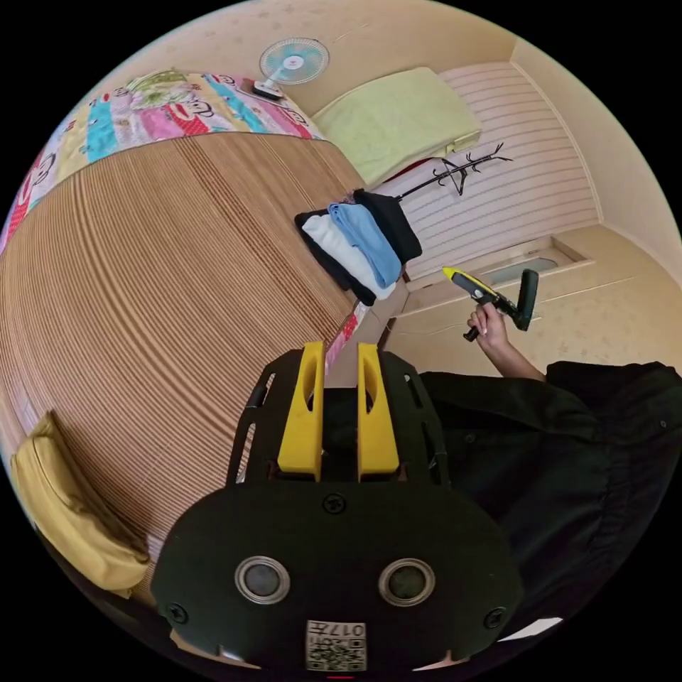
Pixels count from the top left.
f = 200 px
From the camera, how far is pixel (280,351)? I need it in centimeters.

Approximately 44 centimeters

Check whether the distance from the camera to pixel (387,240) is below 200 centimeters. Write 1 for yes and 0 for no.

1

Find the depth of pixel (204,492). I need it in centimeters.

Approximately 25 centimeters

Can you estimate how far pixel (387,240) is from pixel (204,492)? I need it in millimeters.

Approximately 935 millimeters

